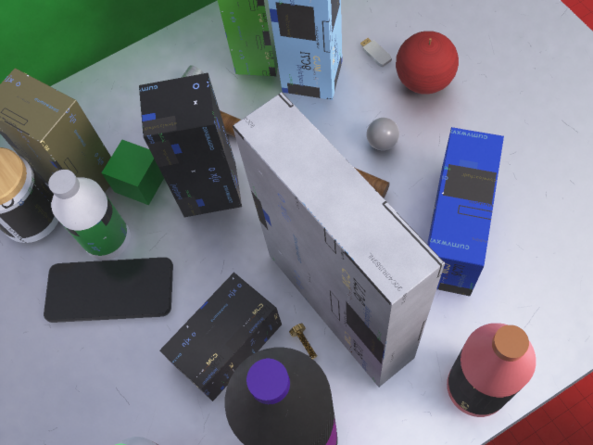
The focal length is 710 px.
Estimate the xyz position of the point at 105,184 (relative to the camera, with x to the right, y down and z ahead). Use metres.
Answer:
(-0.251, -0.049, 0.931)

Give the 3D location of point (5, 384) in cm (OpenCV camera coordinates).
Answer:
(-34.6, 19.2, 84.1)

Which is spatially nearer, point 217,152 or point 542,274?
point 217,152

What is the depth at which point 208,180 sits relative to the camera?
33.04 inches

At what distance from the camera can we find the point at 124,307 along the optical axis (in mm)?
862

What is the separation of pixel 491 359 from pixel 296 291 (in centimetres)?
28.2

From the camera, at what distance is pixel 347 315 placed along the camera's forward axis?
2.297 feet

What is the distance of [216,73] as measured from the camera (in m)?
1.008

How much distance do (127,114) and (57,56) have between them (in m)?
0.230

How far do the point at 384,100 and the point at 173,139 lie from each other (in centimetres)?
34.1

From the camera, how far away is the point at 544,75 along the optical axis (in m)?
0.966

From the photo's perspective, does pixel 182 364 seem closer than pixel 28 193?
Yes

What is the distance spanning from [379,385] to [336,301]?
14.8 centimetres

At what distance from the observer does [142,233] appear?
0.911 metres

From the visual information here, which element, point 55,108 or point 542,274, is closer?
point 55,108

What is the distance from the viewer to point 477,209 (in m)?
0.780

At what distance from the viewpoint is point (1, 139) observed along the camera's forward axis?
0.988 m

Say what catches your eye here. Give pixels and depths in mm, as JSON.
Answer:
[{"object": "box", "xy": [190, 144], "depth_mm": 763}, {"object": "bolt", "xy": [303, 338], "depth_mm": 825}, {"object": "phone", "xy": [108, 289], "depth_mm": 873}, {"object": "bottle", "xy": [88, 215], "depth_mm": 799}]
